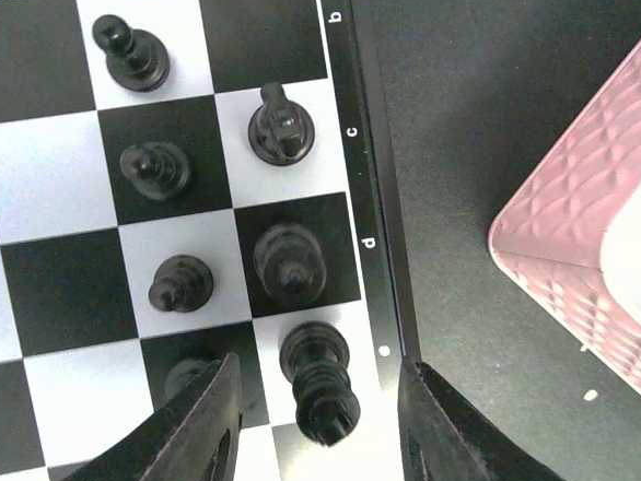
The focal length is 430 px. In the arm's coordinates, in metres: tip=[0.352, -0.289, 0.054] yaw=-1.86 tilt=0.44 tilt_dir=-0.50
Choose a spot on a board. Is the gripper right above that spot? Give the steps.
Board: pixel (72, 353)
Where the gripper would land: (322, 383)
Error right in the image ≈ -0.067 m
Error up in the image ≈ 0.000 m
Image right, in the arm's axes = (cos(yaw), sin(yaw)) = (cos(-1.86), sin(-1.86)) = (-0.285, -0.958)
Image up, in the arm's axes = (-sin(yaw), cos(yaw)) = (0.958, -0.285)
Move = error right × image right + error up × image up = -0.067 × (-0.285, -0.958) + 0.000 × (0.958, -0.285) = (0.019, 0.064) m
Target = tip + move = (0.352, -0.289) + (0.019, 0.064) = (0.371, -0.225) m
Length of the move = √(0.019² + 0.064²) = 0.067 m
Lined up (within 0.02 m)? 0.067 ≥ 0.02, so no
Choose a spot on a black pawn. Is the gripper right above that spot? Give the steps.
Black pawn: pixel (138, 62)
Where the gripper would land: (322, 383)
Error right in the image ≈ -0.046 m
Error up in the image ≈ 0.076 m
Image right, in the arm's axes = (cos(yaw), sin(yaw)) = (cos(-1.86), sin(-1.86)) = (-0.285, -0.958)
Image up, in the arm's axes = (-sin(yaw), cos(yaw)) = (0.958, -0.285)
Move = error right × image right + error up × image up = -0.046 × (-0.285, -0.958) + 0.076 × (0.958, -0.285) = (0.086, 0.022) m
Target = tip + move = (0.352, -0.289) + (0.086, 0.022) = (0.438, -0.267) m
Length of the move = √(0.086² + 0.022²) = 0.089 m
Lined up (within 0.02 m)? 0.089 ≥ 0.02, so no
